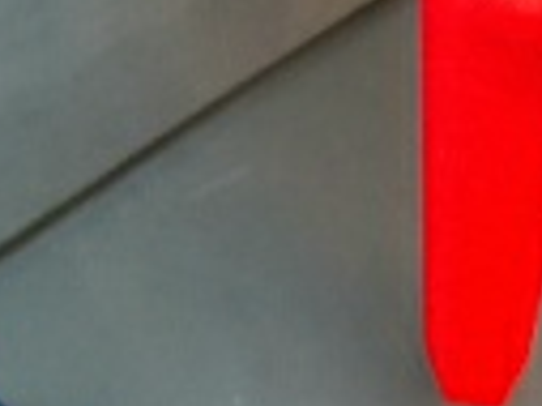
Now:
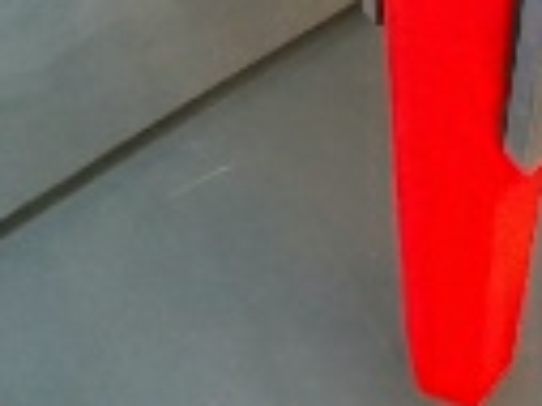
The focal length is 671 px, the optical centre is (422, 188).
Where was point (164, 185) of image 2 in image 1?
[181, 189]
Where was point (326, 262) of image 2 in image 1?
[340, 260]
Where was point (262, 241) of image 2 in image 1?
[278, 241]
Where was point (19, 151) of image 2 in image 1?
[41, 159]
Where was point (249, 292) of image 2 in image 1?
[268, 291]
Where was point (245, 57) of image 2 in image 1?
[256, 63]
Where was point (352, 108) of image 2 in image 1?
[360, 111]
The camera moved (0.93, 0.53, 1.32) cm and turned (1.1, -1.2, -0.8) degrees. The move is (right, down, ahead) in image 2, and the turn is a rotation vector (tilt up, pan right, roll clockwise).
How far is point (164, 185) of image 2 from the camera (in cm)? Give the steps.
In image 1: (181, 189)
Lens distortion: small
Without the rotation = (181, 189) rotated by (-1.1, 1.2, 0.8) degrees = (197, 199)
Disparity in x = 197 − 164 = 33 px
Pixels from centre = 197 − 422 = -225 px
Depth = (focal length × move right − pixels from centre × move ahead) / disparity = (671 × 0.93 − (-225) × 1.32) / 33 = (624.03 − (-297)) / 33 = 921.03 / 33 = 27.9 cm
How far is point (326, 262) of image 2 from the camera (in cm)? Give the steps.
In image 1: (340, 260)
Lens distortion: small, but non-square pixels can throw off triangulation
Estimated depth ≈ 26.5 cm
